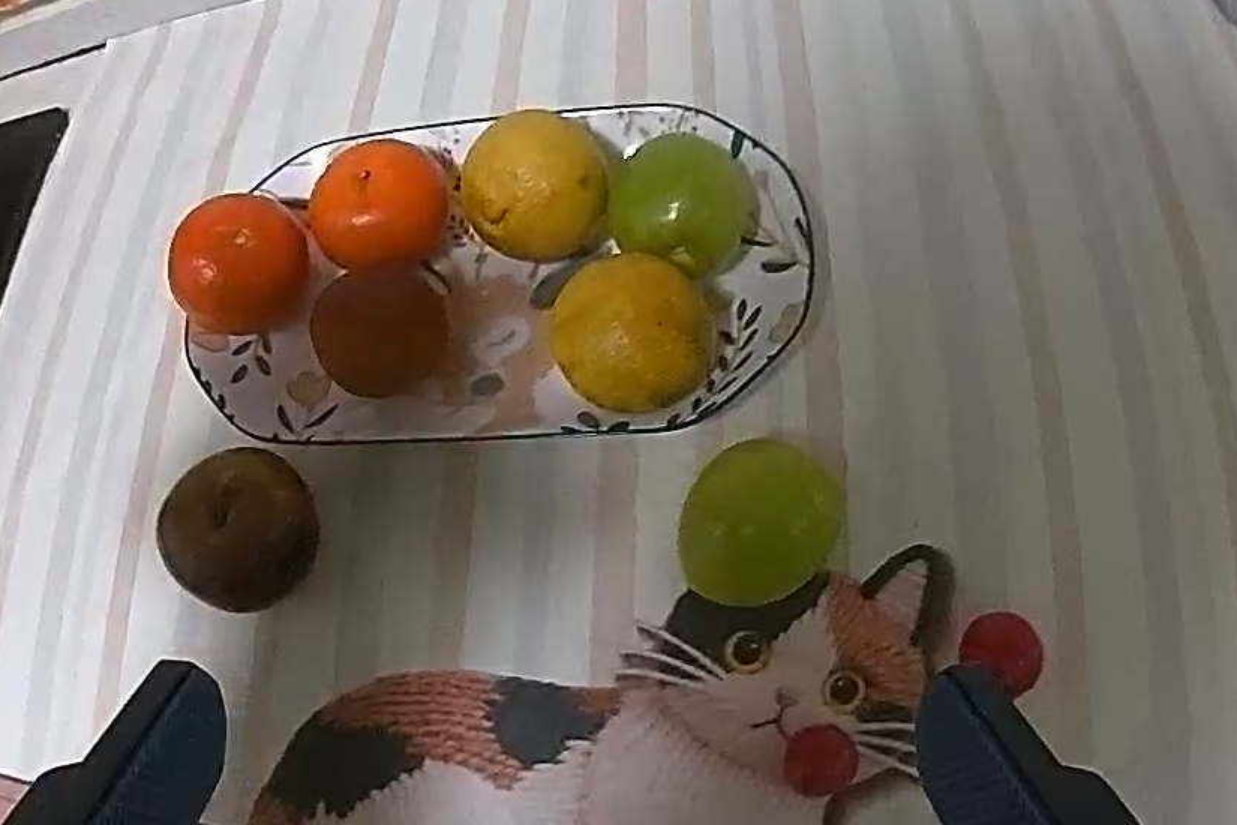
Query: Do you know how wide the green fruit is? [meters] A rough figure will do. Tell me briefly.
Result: About 0.06 m across.
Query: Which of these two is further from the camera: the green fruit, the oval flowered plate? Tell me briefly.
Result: The oval flowered plate, I'd say.
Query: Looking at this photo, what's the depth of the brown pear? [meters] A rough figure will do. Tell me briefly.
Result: Looks like 0.33 m.
